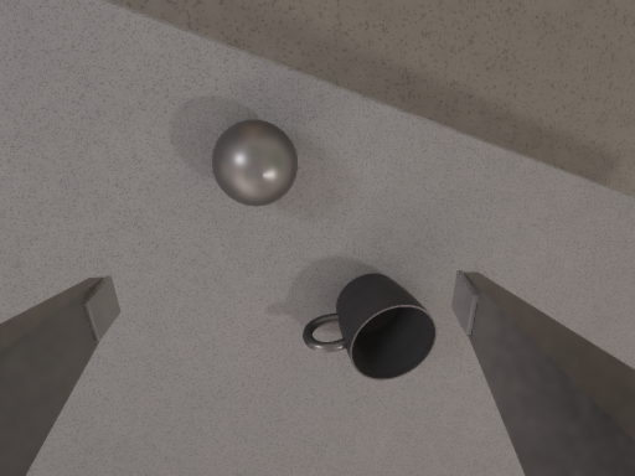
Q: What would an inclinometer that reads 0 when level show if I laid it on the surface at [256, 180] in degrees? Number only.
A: 9
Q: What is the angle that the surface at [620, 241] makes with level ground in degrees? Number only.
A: 0
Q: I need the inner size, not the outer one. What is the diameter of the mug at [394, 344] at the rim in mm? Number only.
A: 85
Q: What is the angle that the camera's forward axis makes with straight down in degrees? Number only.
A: 29
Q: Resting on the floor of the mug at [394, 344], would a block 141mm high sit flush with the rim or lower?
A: No
